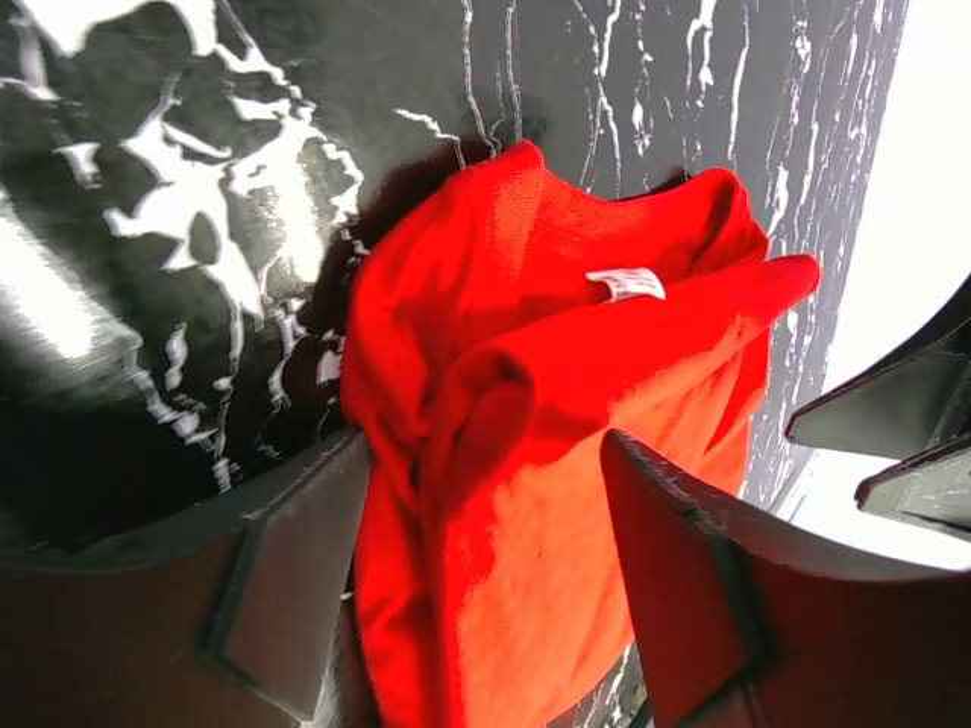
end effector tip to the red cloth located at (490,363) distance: 2.2 centimeters.
